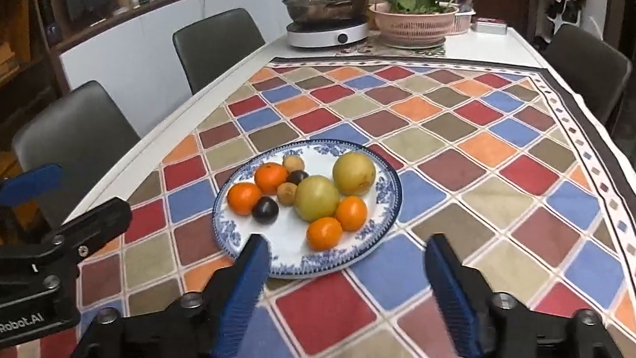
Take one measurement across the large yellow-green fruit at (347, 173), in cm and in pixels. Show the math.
Actual size ~ 4.7 cm
Edges: (332, 173), (375, 173)
Size in the image = 375 - 332 = 43 px
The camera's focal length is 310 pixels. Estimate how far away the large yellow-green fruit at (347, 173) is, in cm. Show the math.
Distance = focal length * actual size / size in the image = 310 * 4.7 / 43 = 33.9 cm
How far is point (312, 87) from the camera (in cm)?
62.3
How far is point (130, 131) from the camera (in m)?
0.774
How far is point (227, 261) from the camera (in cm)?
29.0
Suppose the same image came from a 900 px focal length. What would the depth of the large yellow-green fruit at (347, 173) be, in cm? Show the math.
Distance = focal length * actual size / size in the image = 900 * 4.7 / 43 = 98.4 cm
